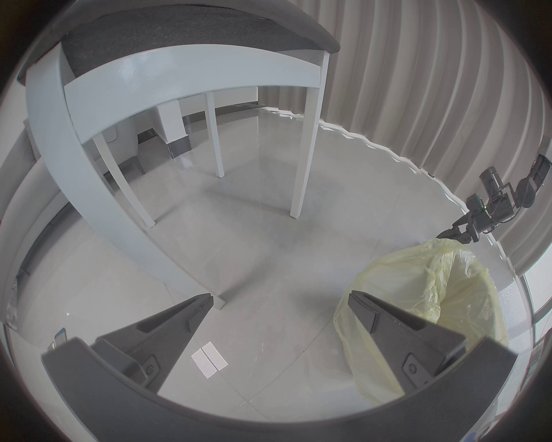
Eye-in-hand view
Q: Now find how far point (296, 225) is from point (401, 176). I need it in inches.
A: 32.3 inches
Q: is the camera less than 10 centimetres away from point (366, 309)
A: yes
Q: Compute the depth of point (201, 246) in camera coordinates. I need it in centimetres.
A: 39.5 centimetres
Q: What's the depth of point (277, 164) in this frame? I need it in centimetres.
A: 68.4 centimetres
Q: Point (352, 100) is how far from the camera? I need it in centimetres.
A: 92.0 centimetres
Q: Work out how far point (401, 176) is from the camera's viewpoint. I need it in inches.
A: 29.0 inches
